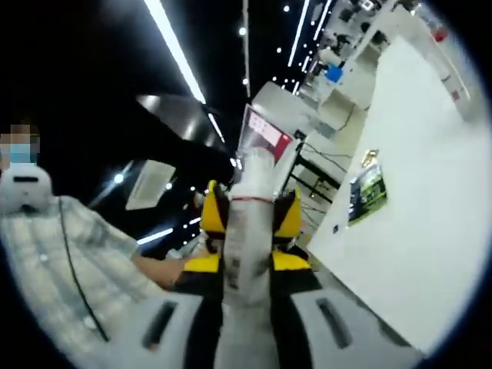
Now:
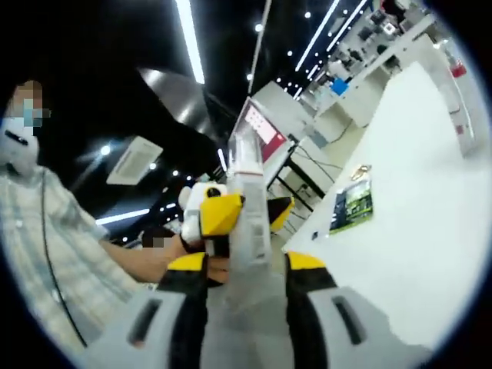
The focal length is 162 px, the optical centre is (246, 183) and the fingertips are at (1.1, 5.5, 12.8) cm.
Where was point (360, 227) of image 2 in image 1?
[376, 215]
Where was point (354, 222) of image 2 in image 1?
[371, 210]
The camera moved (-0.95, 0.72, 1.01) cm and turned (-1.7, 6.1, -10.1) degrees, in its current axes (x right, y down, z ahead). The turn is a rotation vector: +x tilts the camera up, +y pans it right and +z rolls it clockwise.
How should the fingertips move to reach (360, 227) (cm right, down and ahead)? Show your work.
In image 1: (376, 215)
Lens distortion: too large to triangulate
Depth by eye ≈ 24.2 cm
Right of the camera ≈ 21.6 cm
Down from the camera ≈ 8.5 cm
Offset = (right, down, depth) − fingertips = (21.6, 8.5, 24.2) − (1.1, 5.5, 12.8) = (20.5, 3.0, 11.4) cm
Is that point where the fingertips would close? no
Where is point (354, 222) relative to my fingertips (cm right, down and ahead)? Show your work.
In image 1: (371, 210)
Lens distortion: too large to triangulate
Depth by eye ≈ 26.5 cm
Right of the camera ≈ 21.9 cm
Down from the camera ≈ 7.9 cm
Offset = (right, down, depth) − fingertips = (21.9, 7.9, 26.5) − (1.1, 5.5, 12.8) = (20.8, 2.4, 13.7) cm
Is that point where the fingertips would close? no
